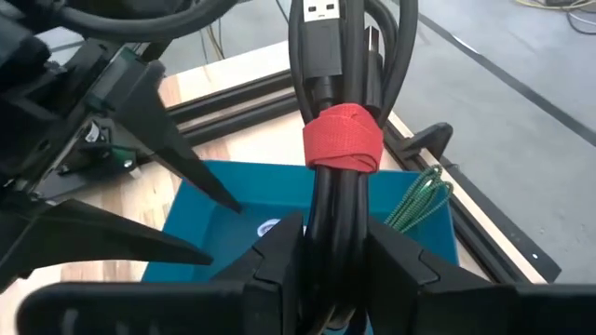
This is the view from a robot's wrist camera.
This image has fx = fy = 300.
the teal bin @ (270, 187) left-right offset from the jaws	43 millimeters to the left
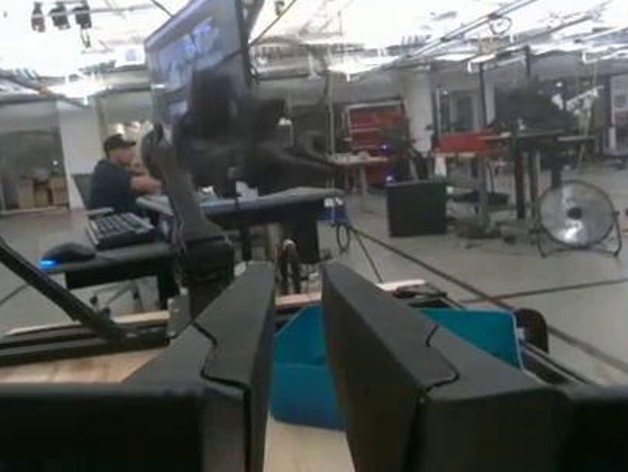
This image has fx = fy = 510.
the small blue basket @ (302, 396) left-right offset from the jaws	40 millimeters to the right
